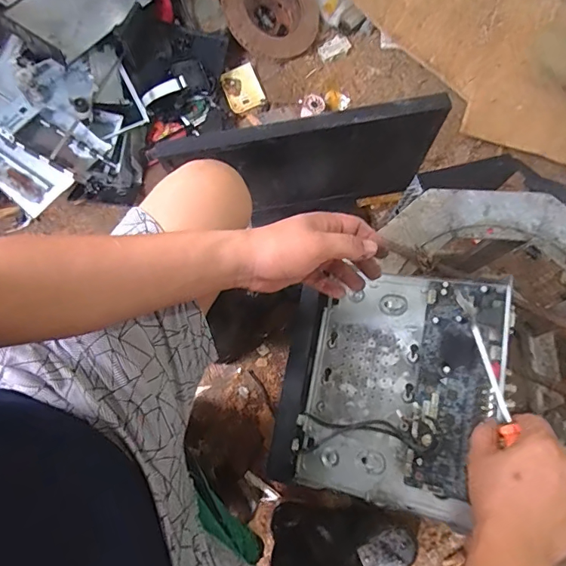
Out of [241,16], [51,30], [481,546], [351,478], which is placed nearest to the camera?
[481,546]

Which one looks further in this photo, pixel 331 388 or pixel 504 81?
pixel 504 81

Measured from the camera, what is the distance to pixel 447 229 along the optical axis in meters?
0.604

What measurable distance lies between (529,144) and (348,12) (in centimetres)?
55.5

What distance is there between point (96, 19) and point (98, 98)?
15.2 centimetres

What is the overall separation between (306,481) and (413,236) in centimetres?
33.9

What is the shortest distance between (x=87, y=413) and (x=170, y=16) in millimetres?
948

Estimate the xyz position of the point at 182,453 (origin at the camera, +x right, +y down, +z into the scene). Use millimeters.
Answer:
(-107, 181, 463)

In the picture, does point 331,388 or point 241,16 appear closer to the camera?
point 331,388

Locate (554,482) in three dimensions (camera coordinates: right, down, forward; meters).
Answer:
(0.203, 0.150, 0.337)

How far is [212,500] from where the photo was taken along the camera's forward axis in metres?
0.536

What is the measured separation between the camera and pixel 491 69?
1062 millimetres

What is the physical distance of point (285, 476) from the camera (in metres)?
0.497

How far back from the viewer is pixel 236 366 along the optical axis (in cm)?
88.9

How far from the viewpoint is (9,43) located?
0.864 m

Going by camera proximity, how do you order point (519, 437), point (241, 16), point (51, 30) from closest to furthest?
point (519, 437), point (51, 30), point (241, 16)

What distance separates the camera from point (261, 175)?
2.513 ft

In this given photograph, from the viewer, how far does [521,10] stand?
1.099 m

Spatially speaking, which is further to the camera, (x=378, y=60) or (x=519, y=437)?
(x=378, y=60)

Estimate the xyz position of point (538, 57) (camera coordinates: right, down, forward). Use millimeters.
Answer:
(616, -544, 1061)

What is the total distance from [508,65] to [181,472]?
1.147m

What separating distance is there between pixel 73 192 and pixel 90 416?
673mm

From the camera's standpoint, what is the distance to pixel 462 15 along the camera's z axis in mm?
1112
